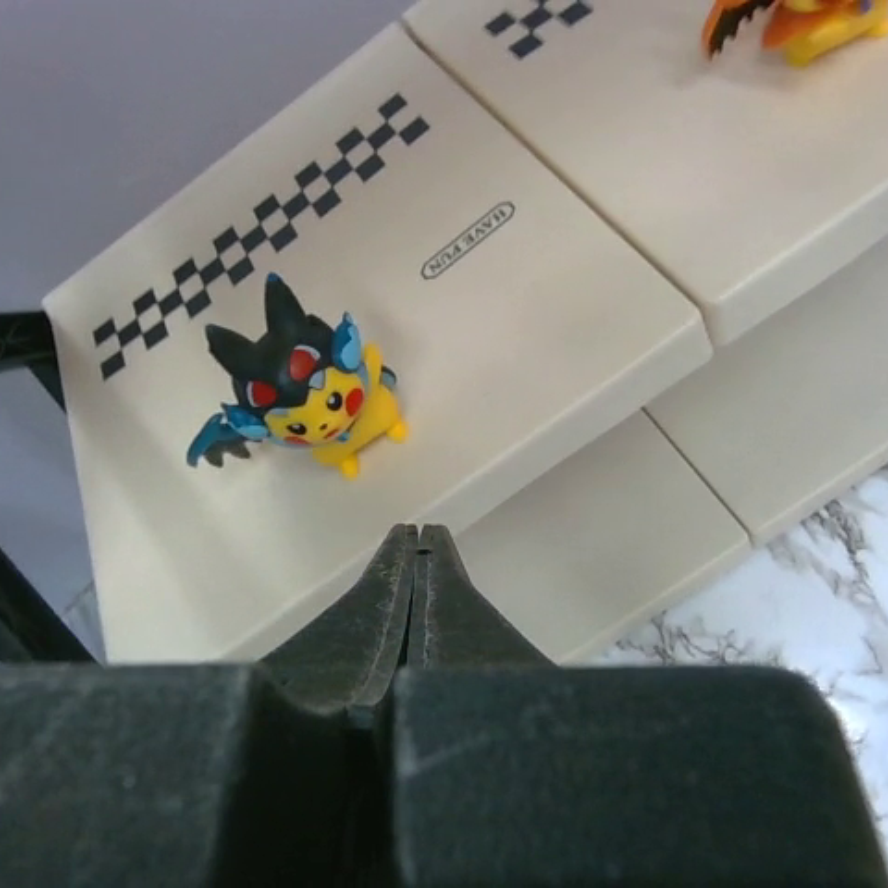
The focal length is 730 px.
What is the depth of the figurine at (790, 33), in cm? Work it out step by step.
Actual size: about 5.7 cm
Edge pixels: (702, 33), (887, 33)
Size in the image = 887 - 702 = 185 px
Distance = focal length * actual size / size in the image = 730 * 5.7 / 185 = 22.5 cm
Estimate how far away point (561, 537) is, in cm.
42.2
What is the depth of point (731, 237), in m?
0.219
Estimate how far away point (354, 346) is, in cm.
20.5
